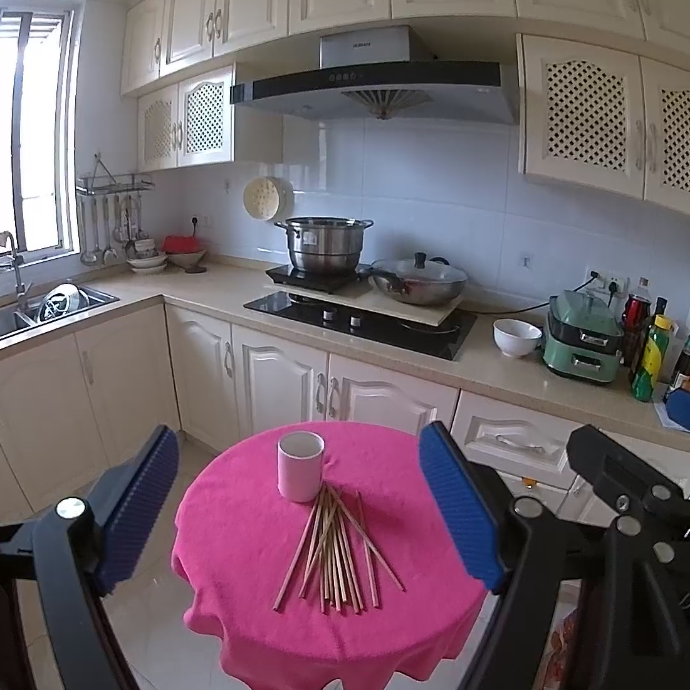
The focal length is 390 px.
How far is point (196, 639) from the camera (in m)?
0.869
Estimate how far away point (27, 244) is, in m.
1.538
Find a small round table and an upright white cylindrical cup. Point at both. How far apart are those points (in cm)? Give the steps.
Small round table: pixel (418, 611), depth: about 41.7 cm
Upright white cylindrical cup: pixel (301, 467), depth: about 61.6 cm
Gap in the image plane: about 23.5 cm
Depth gap = 61.6 - 41.7 = 19.9 cm
Total distance = sqrt(gap in the image plane^2 + depth gap^2) = sqrt(23.5^2 + 19.9^2) = 30.8 cm
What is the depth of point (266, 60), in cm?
127.3
